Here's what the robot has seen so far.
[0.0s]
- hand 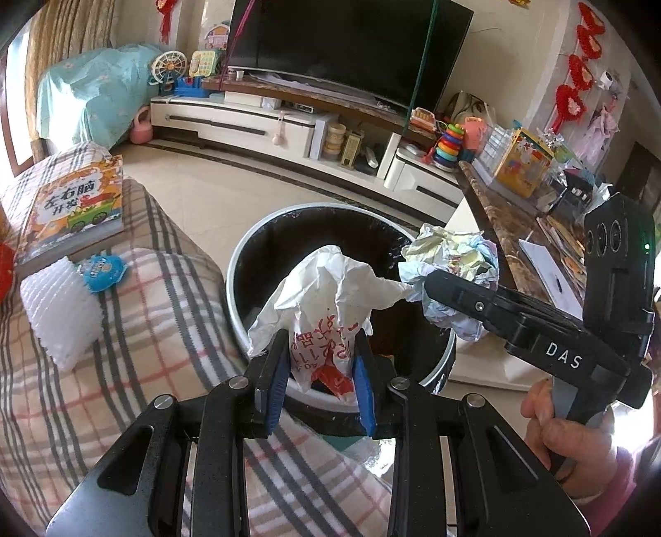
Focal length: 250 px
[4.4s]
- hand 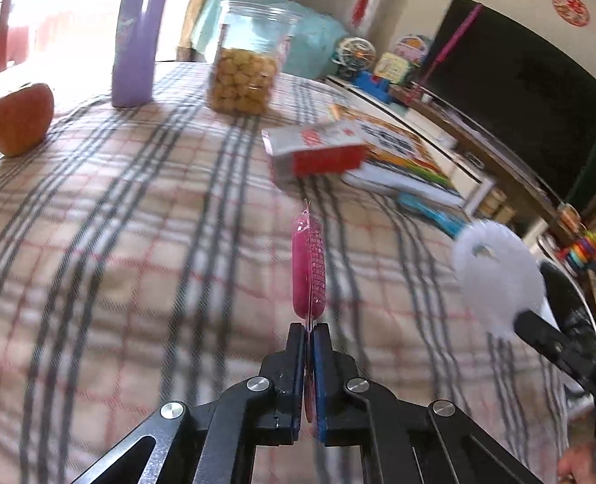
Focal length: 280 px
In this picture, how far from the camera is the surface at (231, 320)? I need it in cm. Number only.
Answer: 13.9
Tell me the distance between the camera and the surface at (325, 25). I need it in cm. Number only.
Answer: 145.2
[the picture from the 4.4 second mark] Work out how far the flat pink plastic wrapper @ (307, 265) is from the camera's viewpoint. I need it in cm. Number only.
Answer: 11.5
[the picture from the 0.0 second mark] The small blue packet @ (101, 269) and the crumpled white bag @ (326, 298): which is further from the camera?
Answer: small blue packet
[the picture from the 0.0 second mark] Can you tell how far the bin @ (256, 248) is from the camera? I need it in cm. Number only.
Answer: 22.3
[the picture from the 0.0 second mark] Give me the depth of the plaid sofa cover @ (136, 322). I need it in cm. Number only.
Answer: 15.4
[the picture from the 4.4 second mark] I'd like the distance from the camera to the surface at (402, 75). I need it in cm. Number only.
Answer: 139.1
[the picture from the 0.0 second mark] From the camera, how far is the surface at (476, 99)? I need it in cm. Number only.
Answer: 93.4
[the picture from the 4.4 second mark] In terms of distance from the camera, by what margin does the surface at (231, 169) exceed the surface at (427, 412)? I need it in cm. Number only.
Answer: 17.6
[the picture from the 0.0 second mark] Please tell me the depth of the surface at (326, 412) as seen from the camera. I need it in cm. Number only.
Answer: 16.0
